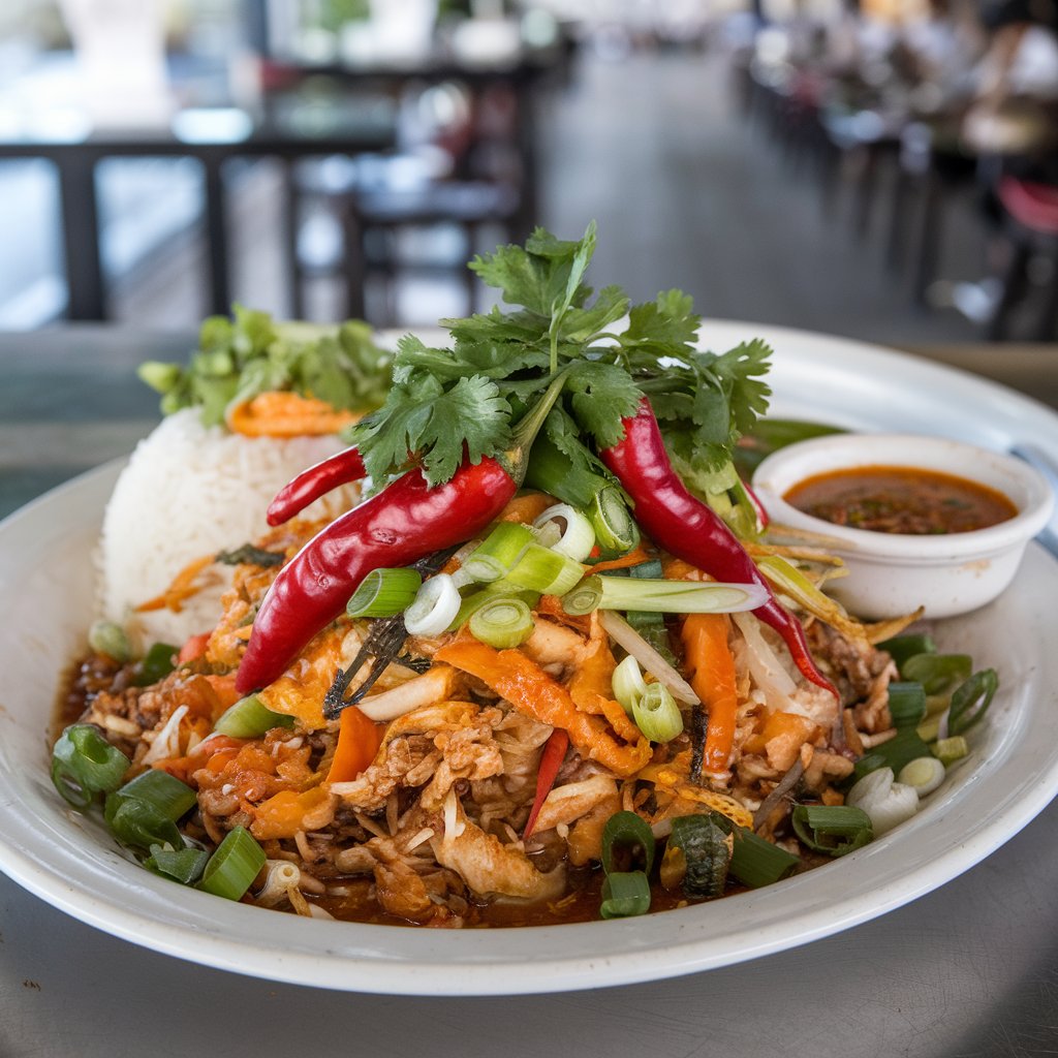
[request] Find out if the red chili pepper @ x=381, y=545 is farther than 8 inches from the camera
Return JSON.
[reply] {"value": true}
[request] At what distance from the camera does the long red chili @ x=694, y=528 appear, in inches? Return JSON.
[reply] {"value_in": 16.8}
[request] the cilantro sprig @ x=574, y=350 further than 9 inches from cam
Return JSON.
[reply] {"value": true}
